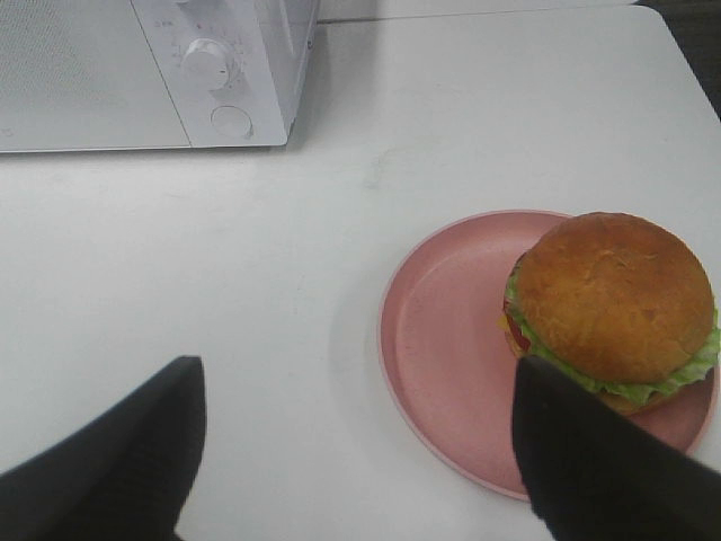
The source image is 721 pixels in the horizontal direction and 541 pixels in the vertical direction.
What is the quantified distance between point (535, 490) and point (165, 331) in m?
0.361

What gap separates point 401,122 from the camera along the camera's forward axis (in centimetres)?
55.8

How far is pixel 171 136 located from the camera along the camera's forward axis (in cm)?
52.7

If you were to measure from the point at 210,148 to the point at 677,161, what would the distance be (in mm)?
428

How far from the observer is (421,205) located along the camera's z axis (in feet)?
1.579

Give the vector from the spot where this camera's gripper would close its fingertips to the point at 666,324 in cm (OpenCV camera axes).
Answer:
(15.4, 0.6, 16.6)

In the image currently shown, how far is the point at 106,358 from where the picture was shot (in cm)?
41.2

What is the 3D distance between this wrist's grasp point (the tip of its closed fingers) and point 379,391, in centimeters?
26.1

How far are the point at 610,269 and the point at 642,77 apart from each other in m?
0.364

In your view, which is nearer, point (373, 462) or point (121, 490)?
point (121, 490)

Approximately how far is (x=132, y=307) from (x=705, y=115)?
53.3 cm

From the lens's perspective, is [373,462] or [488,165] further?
[488,165]

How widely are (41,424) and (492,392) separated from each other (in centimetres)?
30.2

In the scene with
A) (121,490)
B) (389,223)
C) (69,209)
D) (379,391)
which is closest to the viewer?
(121,490)

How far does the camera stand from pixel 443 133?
1.774 feet

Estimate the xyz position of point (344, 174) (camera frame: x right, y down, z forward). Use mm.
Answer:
(-15, -69, 516)

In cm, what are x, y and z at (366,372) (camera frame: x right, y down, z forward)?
(0.4, 8.4, 38.3)

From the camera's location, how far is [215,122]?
0.509 meters

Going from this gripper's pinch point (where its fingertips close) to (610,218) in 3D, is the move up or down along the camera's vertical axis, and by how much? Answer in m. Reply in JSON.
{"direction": "up", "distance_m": 0.049}

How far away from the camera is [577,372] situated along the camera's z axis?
0.314m

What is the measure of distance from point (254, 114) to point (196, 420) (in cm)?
42.5

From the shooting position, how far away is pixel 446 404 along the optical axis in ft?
1.170

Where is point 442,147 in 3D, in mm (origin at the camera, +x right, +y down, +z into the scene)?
(77, -96, 529)

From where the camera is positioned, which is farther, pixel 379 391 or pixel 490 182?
pixel 490 182

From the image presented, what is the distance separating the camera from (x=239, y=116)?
0.503 metres

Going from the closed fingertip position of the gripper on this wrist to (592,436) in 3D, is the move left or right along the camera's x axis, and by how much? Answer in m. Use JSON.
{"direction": "right", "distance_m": 0.035}

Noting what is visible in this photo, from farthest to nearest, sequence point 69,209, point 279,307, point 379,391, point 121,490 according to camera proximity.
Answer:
point 69,209
point 279,307
point 379,391
point 121,490
